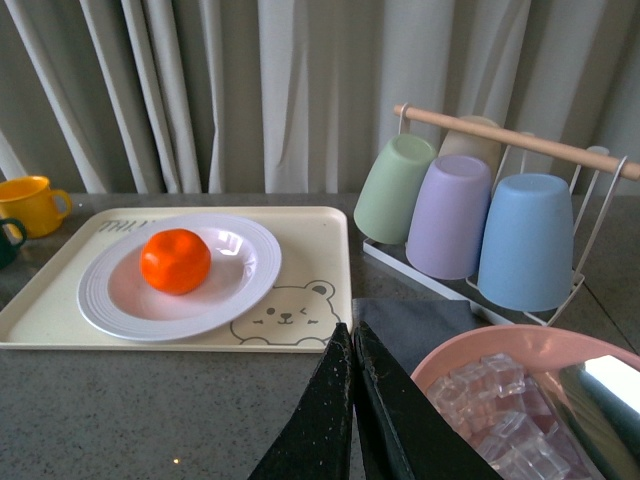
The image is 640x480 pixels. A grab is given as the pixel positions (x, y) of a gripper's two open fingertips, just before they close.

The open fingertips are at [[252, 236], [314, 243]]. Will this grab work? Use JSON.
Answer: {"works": false, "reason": "finger_hits_object"}

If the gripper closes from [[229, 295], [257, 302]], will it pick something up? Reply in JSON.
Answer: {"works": false, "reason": "too_narrow"}

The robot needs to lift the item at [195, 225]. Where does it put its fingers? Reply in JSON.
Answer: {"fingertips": [[215, 284], [282, 298]]}

